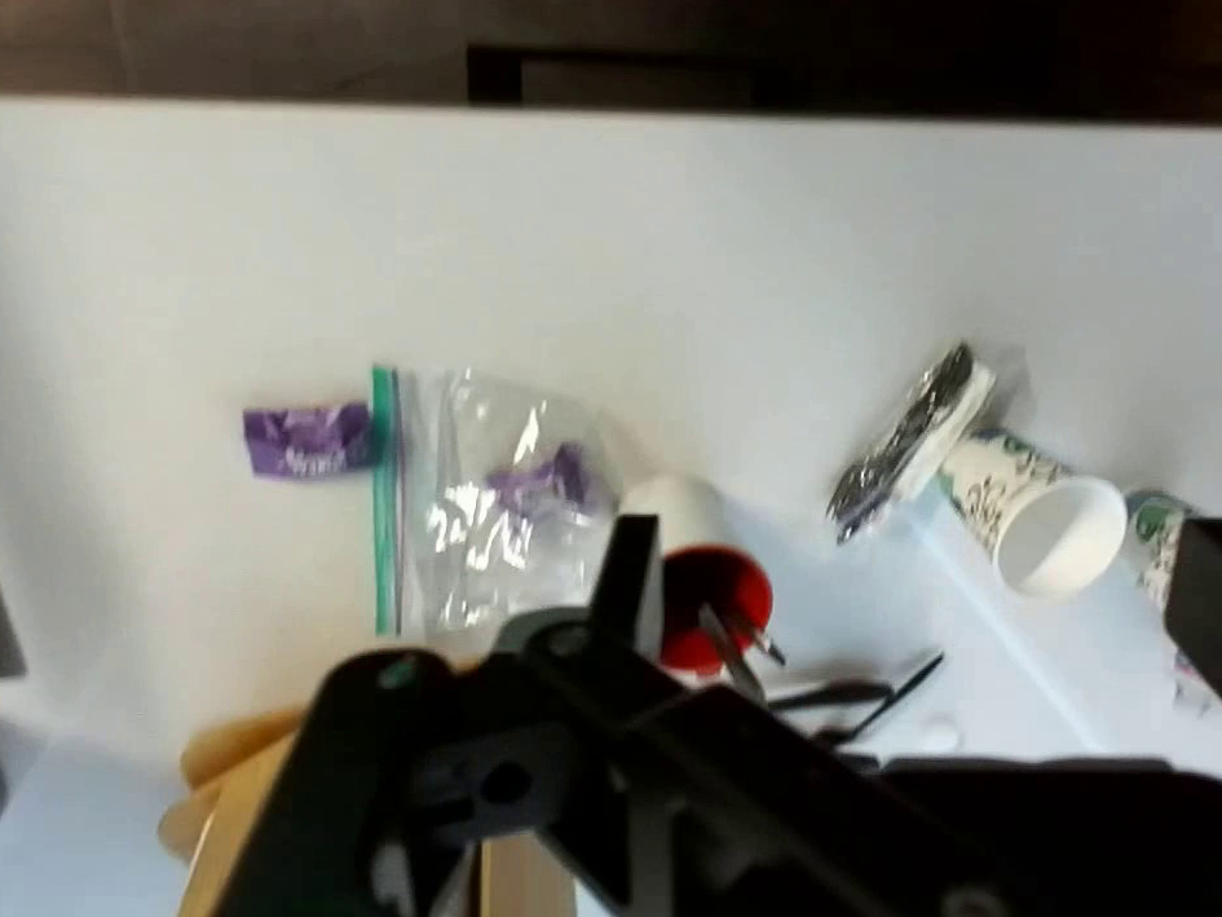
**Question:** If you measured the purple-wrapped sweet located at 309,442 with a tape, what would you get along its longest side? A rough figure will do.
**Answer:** Around 3 in

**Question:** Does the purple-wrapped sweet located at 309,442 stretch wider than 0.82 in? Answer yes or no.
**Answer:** Yes

